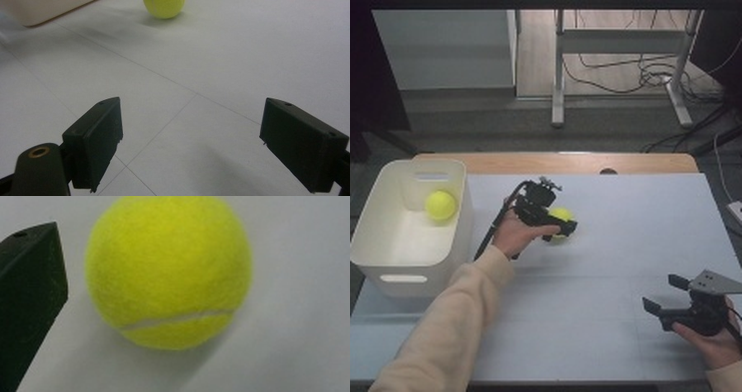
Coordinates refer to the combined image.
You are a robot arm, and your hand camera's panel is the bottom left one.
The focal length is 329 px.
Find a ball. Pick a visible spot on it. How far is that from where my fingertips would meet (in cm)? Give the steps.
Where the fingertips would meet: at (204, 252), depth ≈ 10.8 cm
Ball: at (168, 265), depth ≈ 10.4 cm
Ahead = object depth - fingertip depth = 10.4 - 10.8 = -0.4 cm
Right of the fingertips ≈ -1.2 cm
Down from the fingertips ≈ 0.4 cm
Total distance = sqrt(ahead^2 + right^2 + down^2) = sqrt((-0.4)^2 + (-1.2)^2 + 0.4^2) = 1.3 cm
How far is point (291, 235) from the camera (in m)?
0.184
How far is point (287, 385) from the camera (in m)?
0.157
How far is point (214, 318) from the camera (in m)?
0.115
